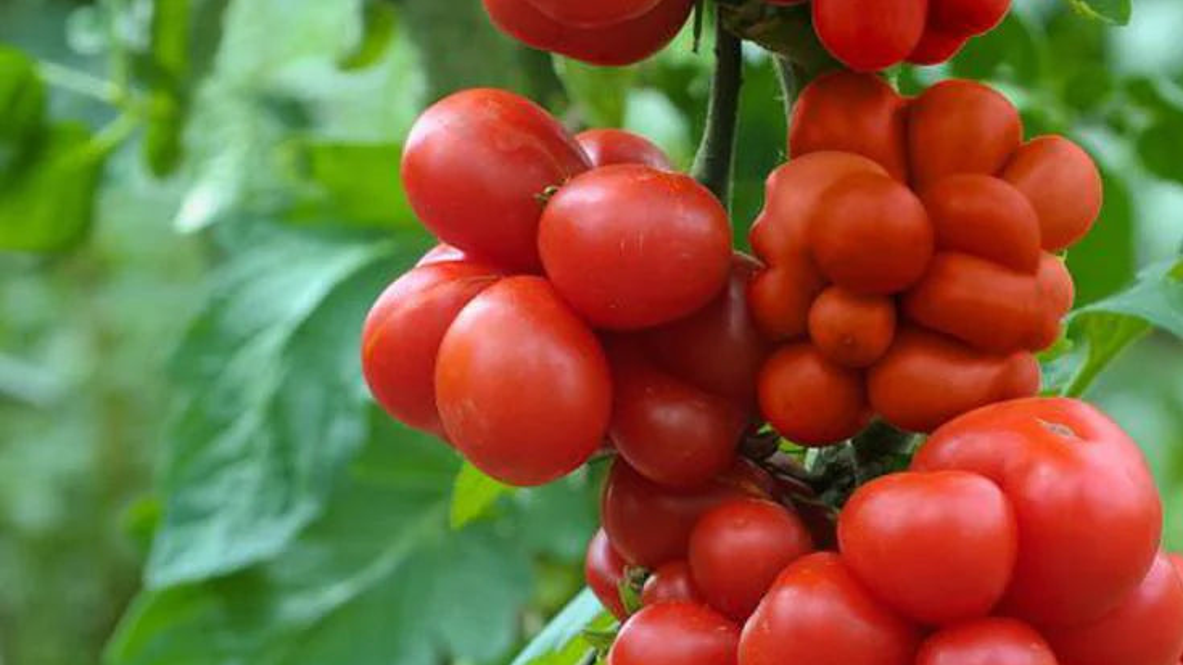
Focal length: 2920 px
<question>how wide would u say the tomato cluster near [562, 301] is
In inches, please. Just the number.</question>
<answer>2.5</answer>
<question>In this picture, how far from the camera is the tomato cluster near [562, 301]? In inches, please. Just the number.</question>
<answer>16.0</answer>
